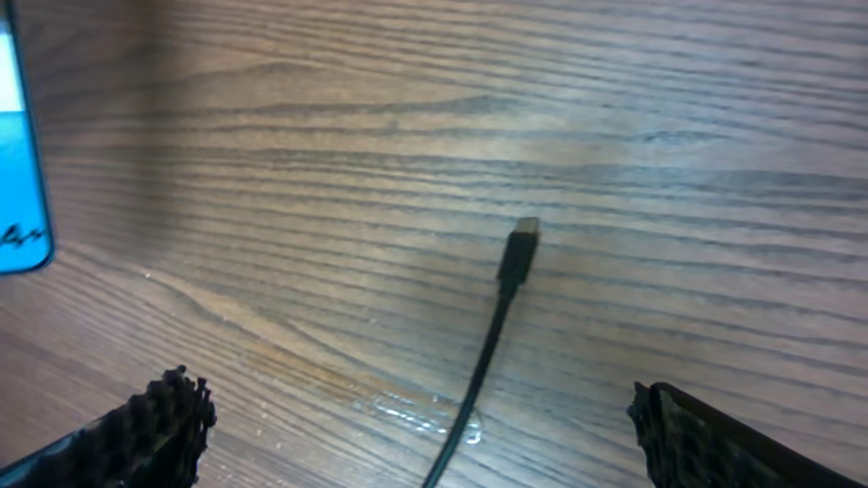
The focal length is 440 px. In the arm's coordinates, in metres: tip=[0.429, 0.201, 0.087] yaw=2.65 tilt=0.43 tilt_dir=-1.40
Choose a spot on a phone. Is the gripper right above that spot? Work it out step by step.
Phone: at (25, 225)
Going straight down, the gripper lands at: (492, 306)
Error right in the image ≈ -0.154 m
Error up in the image ≈ 0.035 m
Image right, in the arm's axes = (cos(yaw), sin(yaw)) = (cos(2.65), sin(2.65)) = (-0.882, 0.472)
Image up, in the arm's axes = (-sin(yaw), cos(yaw)) = (-0.472, -0.882)
Move = error right × image right + error up × image up = -0.154 × (-0.882, 0.472) + 0.035 × (-0.472, -0.882) = (0.119, -0.104) m
New position = tip + move = (0.429, 0.201) + (0.119, -0.104) = (0.548, 0.097) m
Distance to move = √(0.119² + (-0.104)²) = 0.158 m
Lined up (within 0.02 m)? 0.158 ≥ 0.02, so no
